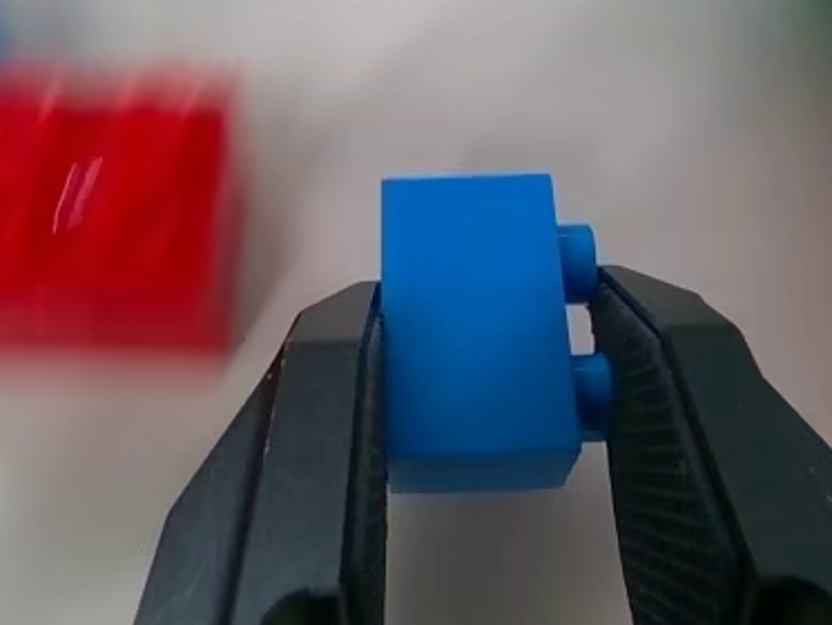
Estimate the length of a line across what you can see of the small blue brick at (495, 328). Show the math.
Real size ≈ 3.5 cm
Edges: (490, 176), (501, 492)
Size in the image = √((501 - 490)² + (492 - 176)²) = 316 px
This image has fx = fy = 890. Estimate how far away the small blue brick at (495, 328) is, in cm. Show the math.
Depth = focal length × real size / size in the image = 890 × 3.5 / 316 = 9.9 cm
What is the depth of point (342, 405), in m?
0.071
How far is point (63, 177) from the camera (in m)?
0.106
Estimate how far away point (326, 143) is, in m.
0.132
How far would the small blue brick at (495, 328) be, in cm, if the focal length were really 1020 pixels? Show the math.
Depth = focal length × real size / size in the image = 1020 × 3.5 / 316 = 11.3 cm
